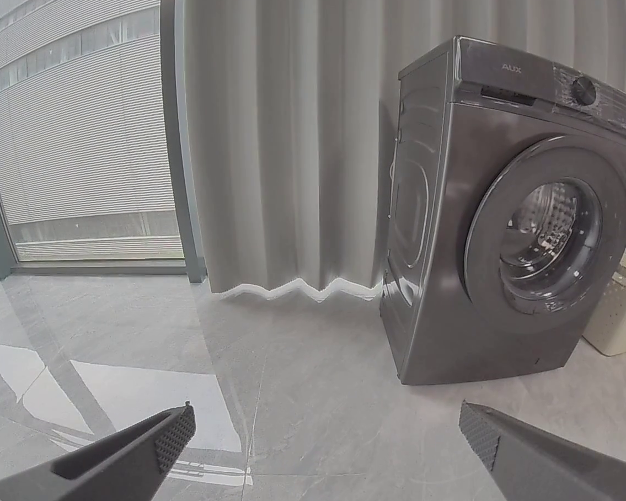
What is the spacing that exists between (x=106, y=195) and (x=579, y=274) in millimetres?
1824

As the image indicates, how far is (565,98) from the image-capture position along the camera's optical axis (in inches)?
15.61

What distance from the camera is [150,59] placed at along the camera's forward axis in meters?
0.916

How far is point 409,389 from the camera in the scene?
0.722m

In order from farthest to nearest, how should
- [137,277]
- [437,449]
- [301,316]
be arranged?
[137,277], [301,316], [437,449]

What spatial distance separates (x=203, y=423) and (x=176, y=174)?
2.931 ft

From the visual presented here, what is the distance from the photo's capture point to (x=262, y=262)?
1.135 m

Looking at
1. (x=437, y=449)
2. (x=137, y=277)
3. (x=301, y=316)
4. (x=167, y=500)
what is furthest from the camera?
(x=137, y=277)

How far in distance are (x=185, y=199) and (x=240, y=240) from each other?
28.3 cm

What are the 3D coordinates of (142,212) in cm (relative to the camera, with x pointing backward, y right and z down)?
(-124.2, -81.1, -18.5)

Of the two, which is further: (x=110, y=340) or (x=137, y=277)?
(x=137, y=277)

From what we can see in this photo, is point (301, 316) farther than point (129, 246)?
No

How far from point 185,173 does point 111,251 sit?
2.380 ft

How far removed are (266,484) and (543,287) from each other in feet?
2.637

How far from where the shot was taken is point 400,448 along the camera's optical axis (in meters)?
0.561

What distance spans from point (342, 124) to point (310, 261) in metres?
0.538

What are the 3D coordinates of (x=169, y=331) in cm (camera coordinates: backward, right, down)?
(-95.7, -52.7, 29.2)

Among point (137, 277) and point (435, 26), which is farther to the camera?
point (137, 277)

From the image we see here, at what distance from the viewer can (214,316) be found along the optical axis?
3.427 feet

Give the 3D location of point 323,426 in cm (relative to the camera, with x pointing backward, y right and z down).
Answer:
(-63.0, 2.4, 43.1)

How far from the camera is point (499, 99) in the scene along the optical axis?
42.1cm

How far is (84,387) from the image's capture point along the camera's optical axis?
2.235 ft

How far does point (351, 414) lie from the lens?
66.1 centimetres
